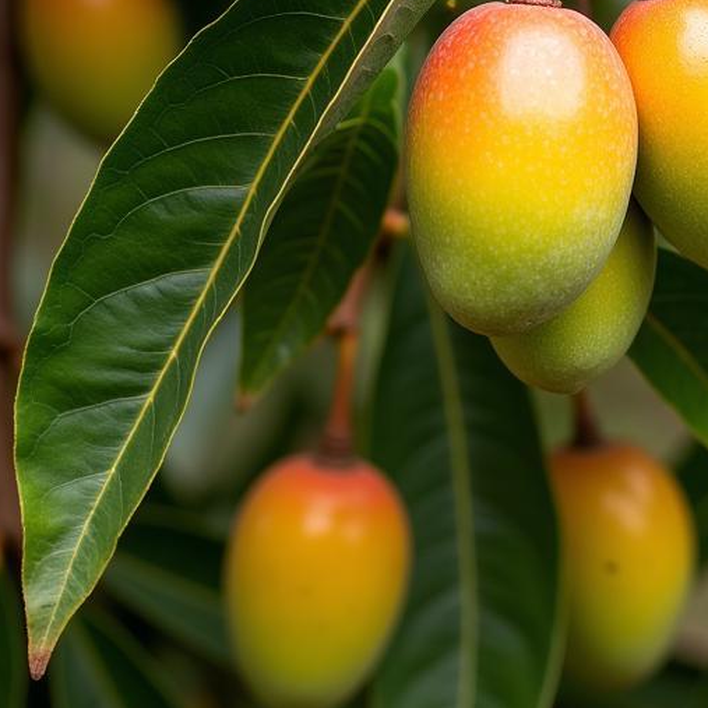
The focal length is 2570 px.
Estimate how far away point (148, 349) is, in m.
0.707
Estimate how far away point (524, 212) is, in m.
0.659
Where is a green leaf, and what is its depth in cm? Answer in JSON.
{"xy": [198, 222], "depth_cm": 70.6}
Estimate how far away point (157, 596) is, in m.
1.017
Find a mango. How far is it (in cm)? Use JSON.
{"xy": [518, 162], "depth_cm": 66.3}
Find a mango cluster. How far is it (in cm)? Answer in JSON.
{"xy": [610, 166], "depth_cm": 67.0}
